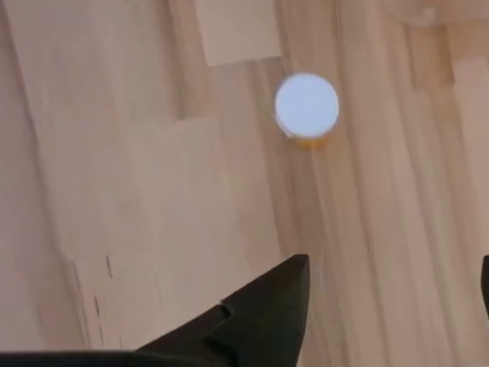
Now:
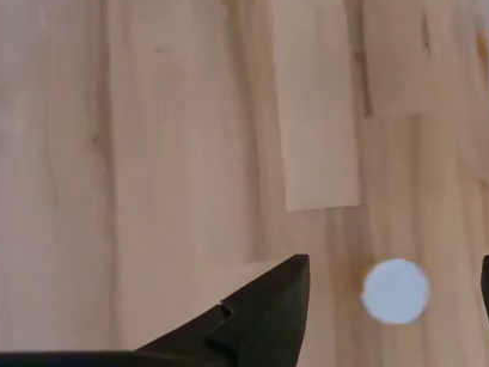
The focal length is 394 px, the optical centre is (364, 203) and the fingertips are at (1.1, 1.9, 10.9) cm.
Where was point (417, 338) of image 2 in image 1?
[348, 163]
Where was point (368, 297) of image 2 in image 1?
[281, 112]
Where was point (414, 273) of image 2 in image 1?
[326, 87]
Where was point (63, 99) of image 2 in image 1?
out of view
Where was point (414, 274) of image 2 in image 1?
[325, 88]
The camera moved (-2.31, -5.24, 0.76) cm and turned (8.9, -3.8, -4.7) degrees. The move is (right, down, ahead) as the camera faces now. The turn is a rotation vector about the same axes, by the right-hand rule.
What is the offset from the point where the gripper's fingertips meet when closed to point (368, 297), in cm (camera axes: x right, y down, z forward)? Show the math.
Same point in image 1: (281, 112)
Lens distortion: small
Corrected for the turn = (281, 112) rotated by (-8.9, 3.8, 4.7) degrees = (315, 170)
Parallax in y = 170 − 297 = -127 px
Pixels from centre = 170 − 203 = -33 px
Depth = (focal length × move down − pixels from centre × move ahead) / parallax = (394 × (-5.24) − (-33) × 0.76) / (-127) = (-2064.56 − (-25.08)) / (-127) = -2039.48 / (-127) = 16.1 cm
Right of the camera = (x − centre x) × depth / focal length = (368 − 364) × 16.1 / 394 = 0.2 cm
Down from the camera = (y − centre y) × depth / focal length = (297 − 203) × 16.1 / 394 = 3.8 cm
Offset = (right, down, depth) − fingertips = (0.2, 3.8, 16.1) − (1.1, 1.9, 10.9) = (-0.9, 1.9, 5.2) cm
Between the fingers? no
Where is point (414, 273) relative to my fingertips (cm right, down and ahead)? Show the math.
Same point in image 1: (326, 87)
Lens distortion: small
Corrected for the turn = (326, 87) rotated by (-8.9, 3.8, 4.7) degrees = (360, 150)
Parallax in y = 150 − 273 = -123 px
Pixels from centre = 150 − 203 = -53 px
Depth = (focal length × move down − pixels from centre × move ahead) / parallax = (394 × (-5.24) − (-53) × 0.76) / (-123) = (-2064.56 − (-40.28)) / (-123) = -2024.28 / (-123) = 16.5 cm
Right of the camera = (x − centre x) × depth / focal length = (414 − 364) × 16.5 / 394 = 2.1 cm
Down from the camera = (y − centre y) × depth / focal length = (273 − 203) × 16.5 / 394 = 2.9 cm
Offset = (right, down, depth) − fingertips = (2.1, 2.9, 16.5) − (1.1, 1.9, 10.9) = (1.0, 1.0, 5.6) cm
Between the fingers? no
